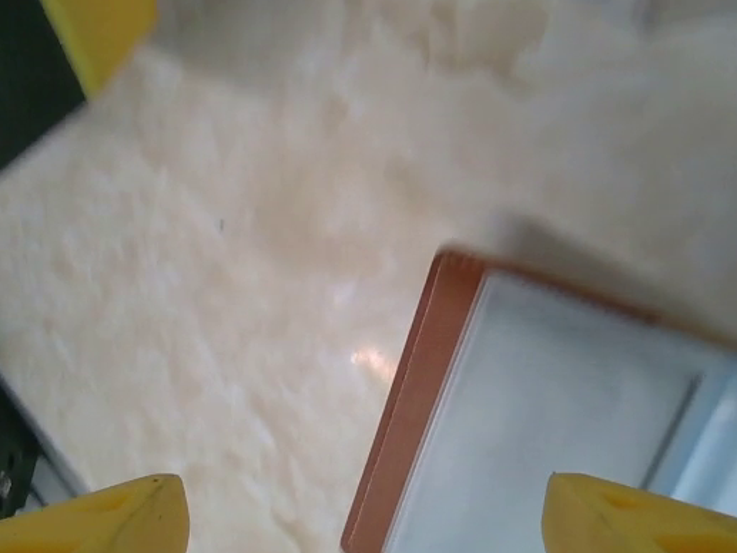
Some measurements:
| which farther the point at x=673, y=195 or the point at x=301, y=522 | the point at x=301, y=522 |
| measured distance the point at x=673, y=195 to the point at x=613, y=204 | 1.4 cm |
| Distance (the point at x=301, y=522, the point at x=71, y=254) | 19.5 cm |
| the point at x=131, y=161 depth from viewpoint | 27.1 cm |
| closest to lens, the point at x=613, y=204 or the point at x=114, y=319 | the point at x=613, y=204 |
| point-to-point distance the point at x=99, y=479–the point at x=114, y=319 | 9.1 cm |
